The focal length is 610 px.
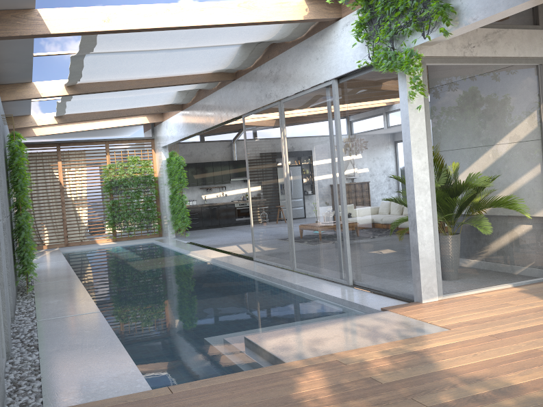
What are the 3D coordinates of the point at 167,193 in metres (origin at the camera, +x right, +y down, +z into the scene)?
(-3.12, -0.31, 18.20)

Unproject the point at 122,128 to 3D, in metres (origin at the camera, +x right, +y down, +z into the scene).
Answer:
(-4.55, -2.31, 18.58)

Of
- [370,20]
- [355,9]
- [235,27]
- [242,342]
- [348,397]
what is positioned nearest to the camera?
[348,397]

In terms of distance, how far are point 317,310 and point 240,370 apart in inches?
84.3

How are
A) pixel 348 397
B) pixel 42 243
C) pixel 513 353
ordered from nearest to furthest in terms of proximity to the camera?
1. pixel 348 397
2. pixel 513 353
3. pixel 42 243

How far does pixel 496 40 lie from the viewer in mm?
6892

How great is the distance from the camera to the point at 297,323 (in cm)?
641

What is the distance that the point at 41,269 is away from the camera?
12477 millimetres

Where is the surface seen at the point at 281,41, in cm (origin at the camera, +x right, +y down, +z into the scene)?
(14, -245, 914)

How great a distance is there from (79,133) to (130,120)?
6.21 feet

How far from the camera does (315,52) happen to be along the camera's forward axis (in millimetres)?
8324

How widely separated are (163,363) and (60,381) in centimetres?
89

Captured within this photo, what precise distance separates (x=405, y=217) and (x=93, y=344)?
3579 mm

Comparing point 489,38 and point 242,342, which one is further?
point 489,38

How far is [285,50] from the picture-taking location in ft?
30.4

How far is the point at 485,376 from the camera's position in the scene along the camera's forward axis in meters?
4.12

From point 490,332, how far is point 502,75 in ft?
10.7

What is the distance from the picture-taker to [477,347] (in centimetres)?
480

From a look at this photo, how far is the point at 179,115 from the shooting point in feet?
51.5

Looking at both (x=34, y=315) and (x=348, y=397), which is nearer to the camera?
(x=348, y=397)

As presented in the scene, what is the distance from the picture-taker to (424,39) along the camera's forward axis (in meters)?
6.09

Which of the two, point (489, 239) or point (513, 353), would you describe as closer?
point (513, 353)

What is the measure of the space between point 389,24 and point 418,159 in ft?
4.84
